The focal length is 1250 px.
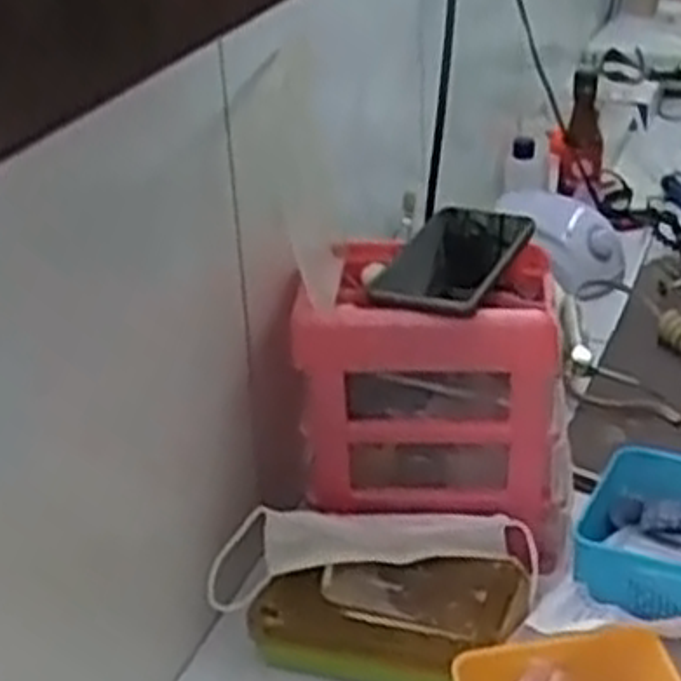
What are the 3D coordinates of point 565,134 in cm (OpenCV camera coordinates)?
(27.3, -25.0, 150.7)

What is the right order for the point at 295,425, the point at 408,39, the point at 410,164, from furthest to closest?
1. the point at 410,164
2. the point at 408,39
3. the point at 295,425

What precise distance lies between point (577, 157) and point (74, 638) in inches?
36.10

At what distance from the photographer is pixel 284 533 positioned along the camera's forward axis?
84.9cm

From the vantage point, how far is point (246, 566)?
837mm

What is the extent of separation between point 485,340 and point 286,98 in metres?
0.22

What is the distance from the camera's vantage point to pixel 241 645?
2.742 feet

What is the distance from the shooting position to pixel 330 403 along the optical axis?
34.04 inches

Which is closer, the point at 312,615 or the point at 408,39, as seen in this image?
the point at 312,615

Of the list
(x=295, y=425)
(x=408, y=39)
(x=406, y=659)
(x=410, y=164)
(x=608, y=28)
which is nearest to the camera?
(x=406, y=659)

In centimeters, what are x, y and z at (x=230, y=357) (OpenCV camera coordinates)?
(-7.4, 1.2, 85.4)

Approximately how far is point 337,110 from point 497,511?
56.8cm

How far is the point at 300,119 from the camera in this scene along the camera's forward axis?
2.936 ft

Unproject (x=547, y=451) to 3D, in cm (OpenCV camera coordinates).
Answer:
(14.5, 7.8, 86.3)

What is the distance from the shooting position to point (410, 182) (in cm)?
132.0

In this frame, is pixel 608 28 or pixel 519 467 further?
pixel 608 28

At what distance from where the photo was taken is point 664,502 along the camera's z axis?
912 millimetres

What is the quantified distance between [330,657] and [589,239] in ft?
2.19

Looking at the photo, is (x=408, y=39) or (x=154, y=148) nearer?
(x=154, y=148)

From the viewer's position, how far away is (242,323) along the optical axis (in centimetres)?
84.8

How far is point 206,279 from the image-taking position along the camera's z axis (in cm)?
83.5

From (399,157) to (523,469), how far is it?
0.52 meters

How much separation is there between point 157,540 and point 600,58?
1.31 m
